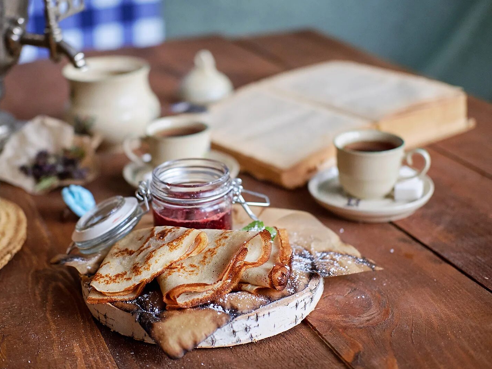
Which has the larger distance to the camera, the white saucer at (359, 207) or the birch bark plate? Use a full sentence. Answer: Between the white saucer at (359, 207) and the birch bark plate, the object deeper in the scene is the white saucer.
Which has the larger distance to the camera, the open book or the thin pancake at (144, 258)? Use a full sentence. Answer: Between the open book and the thin pancake at (144, 258), the object deeper in the scene is the open book.
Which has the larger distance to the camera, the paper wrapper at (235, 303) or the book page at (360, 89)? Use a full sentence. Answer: Between the paper wrapper at (235, 303) and the book page at (360, 89), the object deeper in the scene is the book page.
